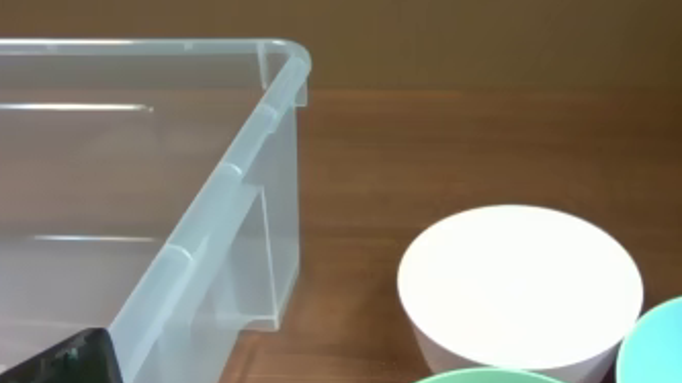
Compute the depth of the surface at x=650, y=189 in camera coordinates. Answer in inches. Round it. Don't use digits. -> Eighteen inches
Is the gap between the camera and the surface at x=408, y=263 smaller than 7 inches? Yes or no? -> No
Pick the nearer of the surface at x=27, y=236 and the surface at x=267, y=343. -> The surface at x=267, y=343
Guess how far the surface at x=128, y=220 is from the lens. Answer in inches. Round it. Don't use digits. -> Eighteen inches
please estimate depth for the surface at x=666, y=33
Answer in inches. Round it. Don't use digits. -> Twenty-two inches
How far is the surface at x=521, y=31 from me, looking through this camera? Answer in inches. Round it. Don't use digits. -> Twenty-three inches
